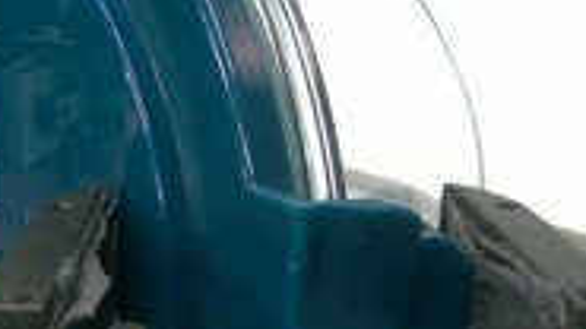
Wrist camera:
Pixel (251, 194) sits 74 mm from the camera.
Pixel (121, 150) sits 96 mm from the camera.
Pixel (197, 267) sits 84 mm from the camera.
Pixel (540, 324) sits 73 mm from the camera.
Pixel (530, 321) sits 74 mm from the camera.
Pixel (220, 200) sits 79 mm from the camera.
